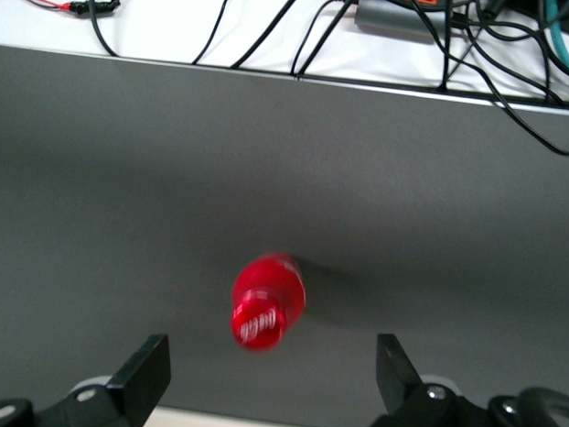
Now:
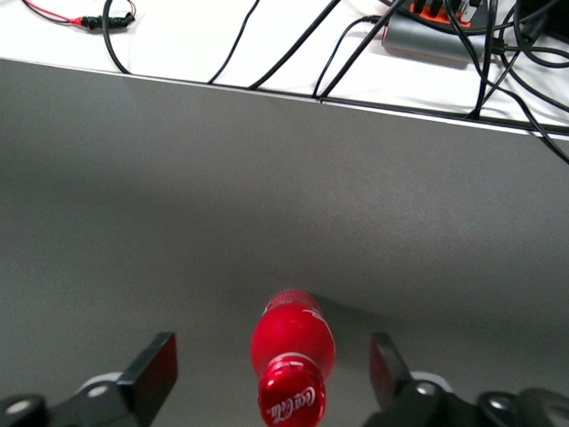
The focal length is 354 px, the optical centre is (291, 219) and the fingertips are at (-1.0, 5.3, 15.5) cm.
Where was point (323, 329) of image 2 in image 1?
[292, 277]
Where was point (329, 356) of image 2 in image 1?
[299, 301]
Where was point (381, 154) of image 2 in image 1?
[355, 126]
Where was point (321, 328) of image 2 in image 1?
[291, 276]
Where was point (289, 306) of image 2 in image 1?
[267, 261]
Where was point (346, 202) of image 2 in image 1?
[322, 171]
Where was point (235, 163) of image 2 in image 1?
[220, 138]
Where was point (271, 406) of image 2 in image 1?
[240, 325]
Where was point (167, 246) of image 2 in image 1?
[159, 216]
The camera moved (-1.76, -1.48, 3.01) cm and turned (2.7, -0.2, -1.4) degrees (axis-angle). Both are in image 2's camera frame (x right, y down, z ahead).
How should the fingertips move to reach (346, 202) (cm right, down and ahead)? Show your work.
In image 1: (322, 171)
Lens distortion: small
With the camera's turn undone = (322, 171) rotated by (-2.7, 0.2, 1.4) degrees = (324, 189)
Parallax in x = 324 − 346 = -22 px
Pixels from centre = 324 − 291 = 33 px
Depth = (focal length × move right − pixels from centre × move ahead) / parallax = (354 × (-1.76) − 33 × 3.01) / (-22) = (-623.04 − 99.33) / (-22) = -722.37 / (-22) = 32.8 cm
Right of the camera = (x − centre x) × depth / focal length = (346 − 291) × 32.8 / 354 = 5.1 cm
Down from the camera = (y − centre y) × depth / focal length = (202 − 219) × 32.8 / 354 = -1.6 cm
From the fingertips = (right, down, depth) − fingertips = (5.1, -1.6, 32.8) − (-1.0, 5.3, 15.5) = (6.1, -6.9, 17.3) cm
Is that point where the fingertips would close? no
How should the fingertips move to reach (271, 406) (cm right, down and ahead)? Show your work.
In image 1: (240, 325)
Lens distortion: small
With the camera's turn undone = (240, 325) rotated by (-2.7, 0.2, 1.4) degrees = (238, 342)
Parallax in y = 342 − 406 = -64 px
Pixels from centre = 342 − 219 = 123 px
Depth = (focal length × move down − pixels from centre × move ahead) / parallax = (354 × (-1.48) − 123 × 3.01) / (-64) = (-523.92 − 370.23) / (-64) = -894.15 / (-64) = 14.0 cm
Right of the camera = (x − centre x) × depth / focal length = (271 − 291) × 14.0 / 354 = -0.8 cm
Down from the camera = (y − centre y) × depth / focal length = (406 − 219) × 14.0 / 354 = 7.4 cm
From the fingertips = (right, down, depth) − fingertips = (-0.8, 7.4, 14.0) − (-1.0, 5.3, 15.5) = (0.2, 2.1, -1.5) cm
Is that point where the fingertips would close? no
